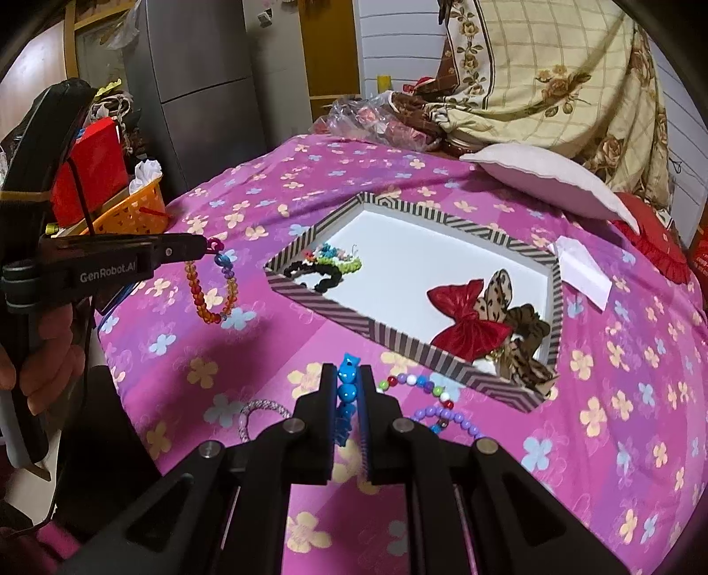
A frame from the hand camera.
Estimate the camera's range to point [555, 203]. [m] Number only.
0.425
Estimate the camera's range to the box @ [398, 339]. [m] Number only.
0.240
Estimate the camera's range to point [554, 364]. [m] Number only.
0.190
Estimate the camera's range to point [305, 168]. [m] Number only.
0.633
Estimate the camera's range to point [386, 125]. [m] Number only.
0.829
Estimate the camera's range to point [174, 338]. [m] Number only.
0.294
